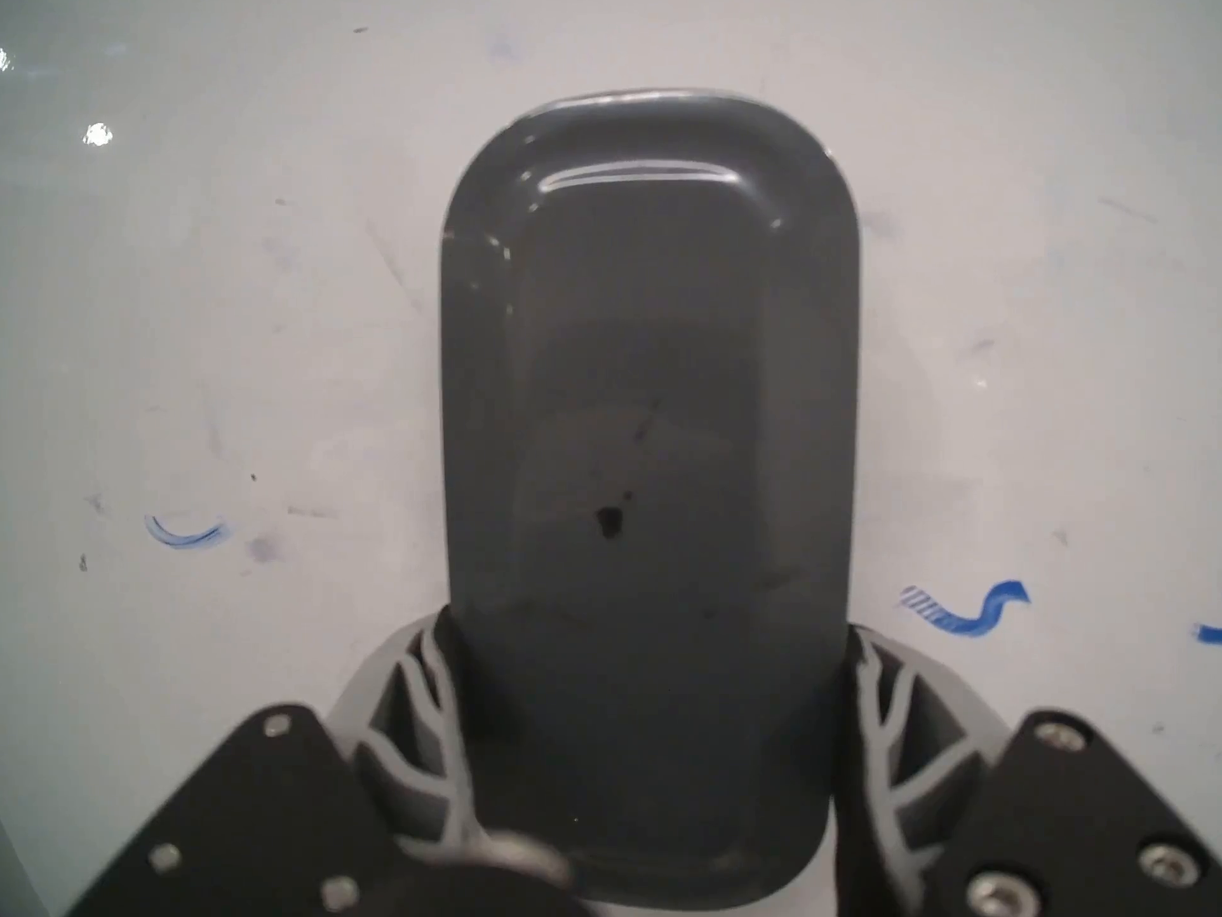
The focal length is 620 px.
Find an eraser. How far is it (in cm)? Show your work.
Pixel: (648, 464)
Edge pixels: (444, 501), (853, 501)
Span in pixels = 853 - 444 = 409 px
Real span ≈ 6.1 cm
Depth = focal length · real span / span in pixels = 620 · 6.1 / 409 = 9.2 cm
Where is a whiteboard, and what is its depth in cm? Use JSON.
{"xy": [1097, 182], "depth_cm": 9.2}
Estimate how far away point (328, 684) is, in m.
0.12
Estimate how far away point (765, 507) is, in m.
0.09
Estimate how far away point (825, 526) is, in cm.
9.0
